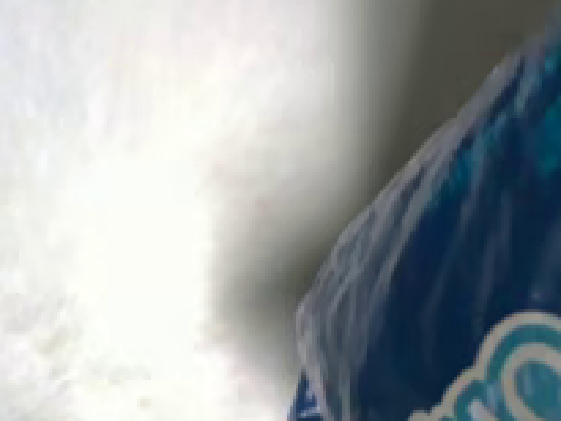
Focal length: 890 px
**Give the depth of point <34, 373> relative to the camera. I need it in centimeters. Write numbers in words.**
eighteen centimetres

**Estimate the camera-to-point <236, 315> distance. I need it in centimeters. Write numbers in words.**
seventeen centimetres

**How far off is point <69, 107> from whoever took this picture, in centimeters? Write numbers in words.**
sixteen centimetres

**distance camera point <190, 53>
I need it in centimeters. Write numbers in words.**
fifteen centimetres

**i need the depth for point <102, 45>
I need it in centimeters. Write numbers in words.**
fifteen centimetres

